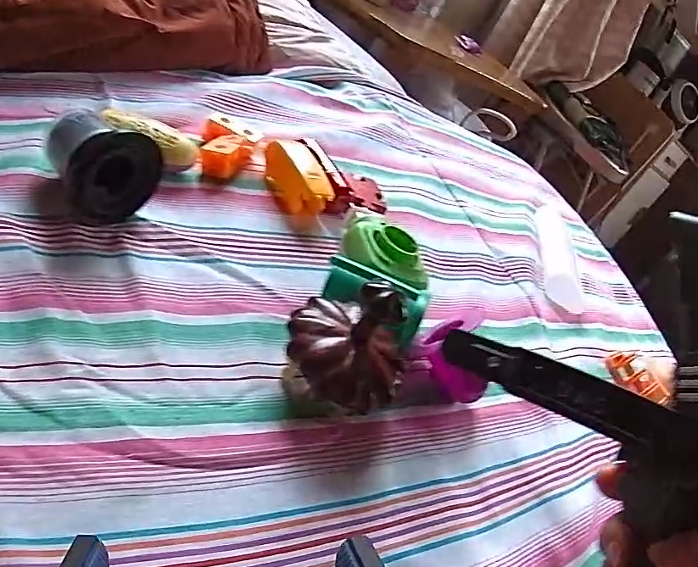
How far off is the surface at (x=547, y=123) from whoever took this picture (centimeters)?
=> about 167.2 cm
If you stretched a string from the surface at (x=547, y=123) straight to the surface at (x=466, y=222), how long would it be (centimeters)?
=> about 141.5 cm
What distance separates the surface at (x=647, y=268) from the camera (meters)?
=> about 2.325 m
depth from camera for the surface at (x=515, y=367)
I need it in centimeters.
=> about 21.1 cm
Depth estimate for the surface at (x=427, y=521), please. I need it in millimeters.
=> about 230 mm
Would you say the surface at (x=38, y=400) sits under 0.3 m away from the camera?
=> yes
